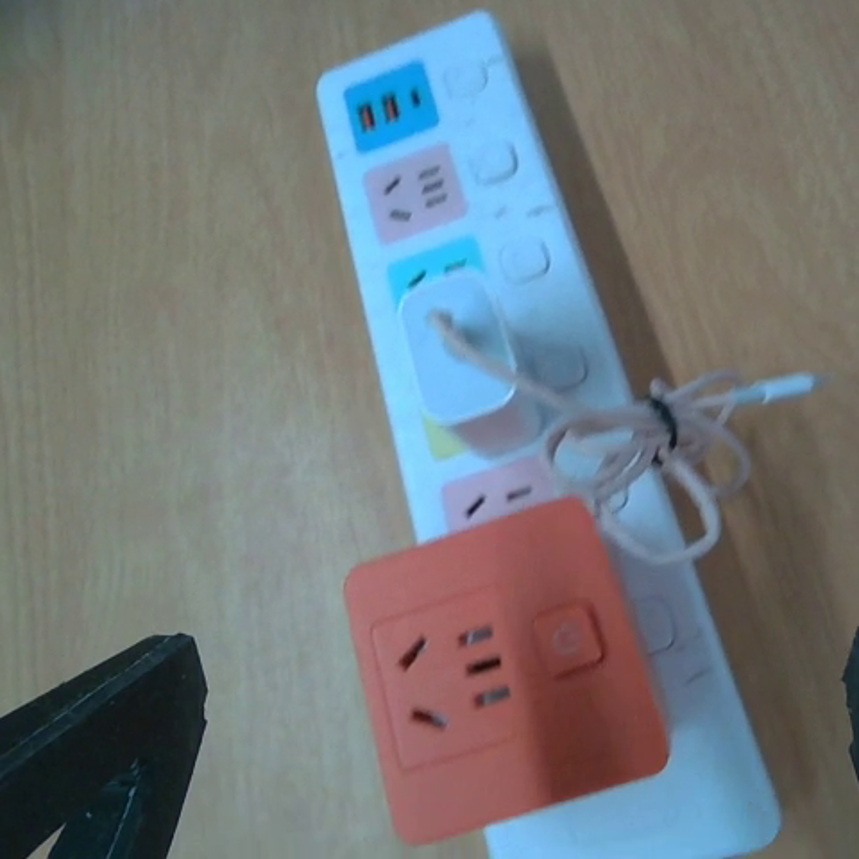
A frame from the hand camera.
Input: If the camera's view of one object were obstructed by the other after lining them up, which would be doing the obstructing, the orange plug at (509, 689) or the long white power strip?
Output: the orange plug
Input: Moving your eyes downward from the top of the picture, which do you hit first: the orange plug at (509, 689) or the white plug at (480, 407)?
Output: the white plug
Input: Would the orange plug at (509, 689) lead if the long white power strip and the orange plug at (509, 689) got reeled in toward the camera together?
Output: yes
